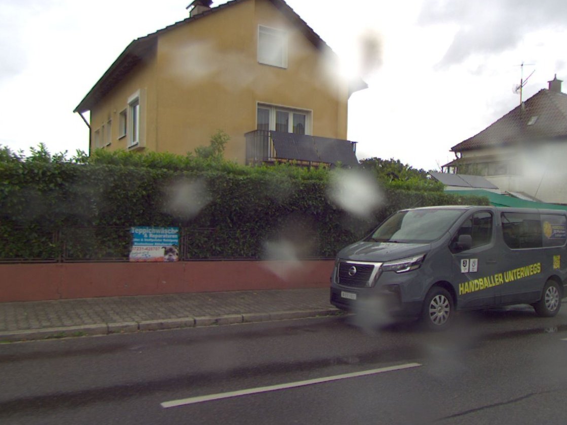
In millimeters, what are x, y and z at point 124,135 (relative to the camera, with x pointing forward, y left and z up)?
(19782, 6292, 2898)

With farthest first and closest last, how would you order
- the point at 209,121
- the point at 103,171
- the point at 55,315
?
the point at 209,121 > the point at 103,171 > the point at 55,315

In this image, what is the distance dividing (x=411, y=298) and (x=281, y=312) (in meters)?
2.25

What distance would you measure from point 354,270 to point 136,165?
14.3ft

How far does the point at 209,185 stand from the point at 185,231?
103cm

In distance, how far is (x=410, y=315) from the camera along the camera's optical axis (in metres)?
7.55

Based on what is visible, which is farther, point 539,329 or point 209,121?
point 209,121

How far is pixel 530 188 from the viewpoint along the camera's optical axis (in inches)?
1178

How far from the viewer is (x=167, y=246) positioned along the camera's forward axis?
31.6ft

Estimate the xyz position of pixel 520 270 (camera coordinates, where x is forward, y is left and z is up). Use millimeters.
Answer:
(8805, -4170, -980)

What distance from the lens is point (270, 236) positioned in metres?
11.0

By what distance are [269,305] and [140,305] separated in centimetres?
222

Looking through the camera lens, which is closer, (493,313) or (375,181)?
(493,313)

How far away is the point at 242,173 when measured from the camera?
1038 centimetres

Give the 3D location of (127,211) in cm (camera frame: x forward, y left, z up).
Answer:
(925, 290, 2)

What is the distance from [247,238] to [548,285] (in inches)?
233

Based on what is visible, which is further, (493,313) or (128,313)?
(493,313)

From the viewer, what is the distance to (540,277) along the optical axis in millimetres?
9244

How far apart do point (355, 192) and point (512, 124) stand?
79.6ft

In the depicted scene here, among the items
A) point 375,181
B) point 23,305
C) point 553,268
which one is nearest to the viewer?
point 23,305

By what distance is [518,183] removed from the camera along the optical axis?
1197 inches

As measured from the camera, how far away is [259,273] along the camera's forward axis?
10.7 metres

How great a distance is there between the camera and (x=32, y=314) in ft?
24.0
